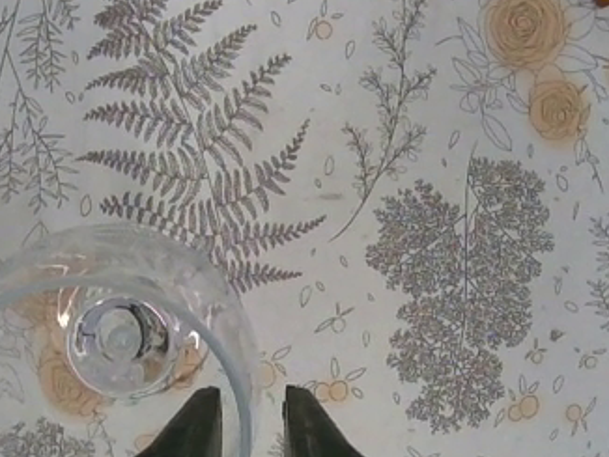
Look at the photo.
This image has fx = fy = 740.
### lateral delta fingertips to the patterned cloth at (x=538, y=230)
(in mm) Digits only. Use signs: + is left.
-133

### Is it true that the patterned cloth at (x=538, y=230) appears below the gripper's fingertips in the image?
no

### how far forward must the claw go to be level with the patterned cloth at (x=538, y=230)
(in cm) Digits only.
17.0

